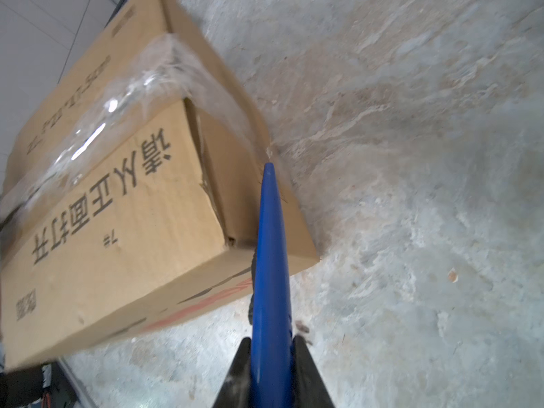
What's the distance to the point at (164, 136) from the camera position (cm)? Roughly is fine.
13cm
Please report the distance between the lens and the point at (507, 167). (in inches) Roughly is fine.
8in
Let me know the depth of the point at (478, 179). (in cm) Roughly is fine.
22cm
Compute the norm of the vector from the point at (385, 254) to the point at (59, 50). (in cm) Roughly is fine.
80cm
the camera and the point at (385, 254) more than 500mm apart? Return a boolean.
false
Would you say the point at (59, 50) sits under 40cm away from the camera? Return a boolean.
false
